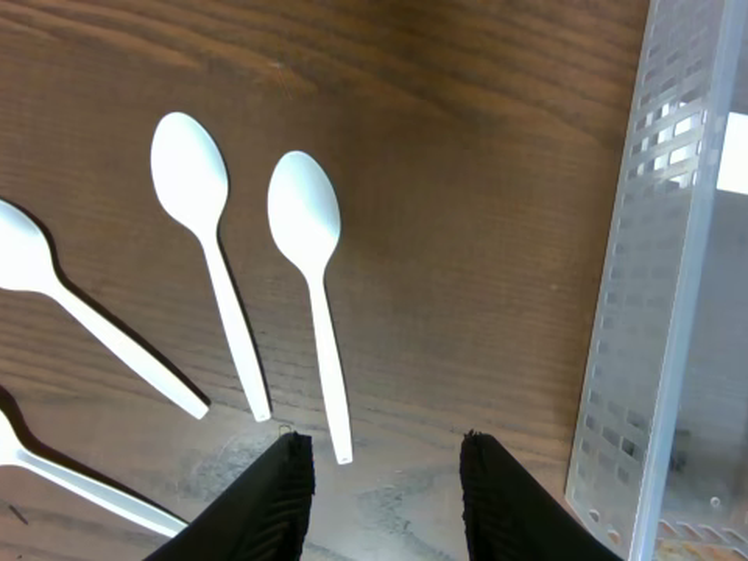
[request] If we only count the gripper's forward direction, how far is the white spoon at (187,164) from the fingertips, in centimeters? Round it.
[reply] 20 cm or so.
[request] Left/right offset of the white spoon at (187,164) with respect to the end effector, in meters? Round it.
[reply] Best guess: 0.10 m to the left.
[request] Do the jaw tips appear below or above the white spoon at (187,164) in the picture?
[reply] The jaw tips appear below the white spoon at (187,164) in the picture.
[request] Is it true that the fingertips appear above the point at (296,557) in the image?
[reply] Yep.
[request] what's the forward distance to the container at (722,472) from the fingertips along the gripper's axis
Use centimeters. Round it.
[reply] About 14 cm along the axis.
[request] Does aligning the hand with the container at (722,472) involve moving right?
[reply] yep
